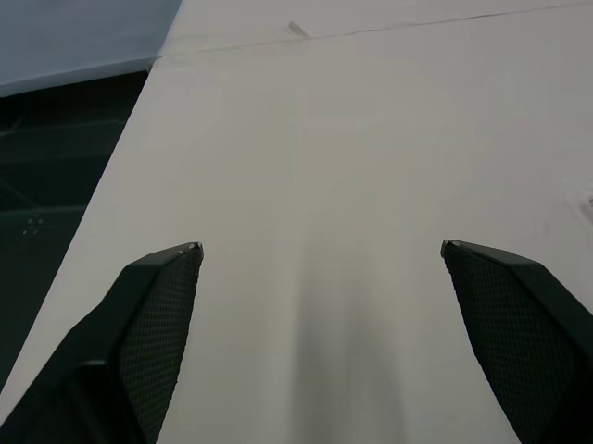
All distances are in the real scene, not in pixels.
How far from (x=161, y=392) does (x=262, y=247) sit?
0.121 meters

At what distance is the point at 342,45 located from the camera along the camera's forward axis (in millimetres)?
279

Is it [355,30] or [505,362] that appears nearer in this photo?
[505,362]

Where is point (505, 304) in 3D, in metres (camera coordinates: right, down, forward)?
(0.043, 0.017, 0.073)

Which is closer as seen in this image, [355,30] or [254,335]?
[254,335]

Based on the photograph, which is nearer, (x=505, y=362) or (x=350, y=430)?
(x=505, y=362)

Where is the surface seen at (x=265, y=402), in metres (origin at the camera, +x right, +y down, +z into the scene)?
(-0.012, 0.075, 0.147)

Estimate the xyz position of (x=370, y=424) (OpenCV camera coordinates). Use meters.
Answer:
(0.028, 0.077, 0.136)

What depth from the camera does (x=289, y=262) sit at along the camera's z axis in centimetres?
18.2

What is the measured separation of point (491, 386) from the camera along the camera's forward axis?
0.261 ft

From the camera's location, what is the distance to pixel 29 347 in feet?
0.587

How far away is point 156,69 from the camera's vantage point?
313 millimetres

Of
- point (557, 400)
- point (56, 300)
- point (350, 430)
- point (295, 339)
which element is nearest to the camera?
point (557, 400)

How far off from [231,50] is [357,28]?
107mm

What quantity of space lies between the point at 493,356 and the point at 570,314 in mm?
22

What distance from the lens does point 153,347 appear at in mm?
68

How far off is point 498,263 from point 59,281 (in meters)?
0.220

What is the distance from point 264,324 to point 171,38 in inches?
11.84

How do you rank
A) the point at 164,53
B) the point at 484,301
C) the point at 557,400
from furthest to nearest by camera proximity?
the point at 164,53
the point at 484,301
the point at 557,400

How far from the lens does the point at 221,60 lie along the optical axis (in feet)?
0.992

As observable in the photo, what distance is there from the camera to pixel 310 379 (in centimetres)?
15.0

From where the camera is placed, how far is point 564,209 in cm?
16.9
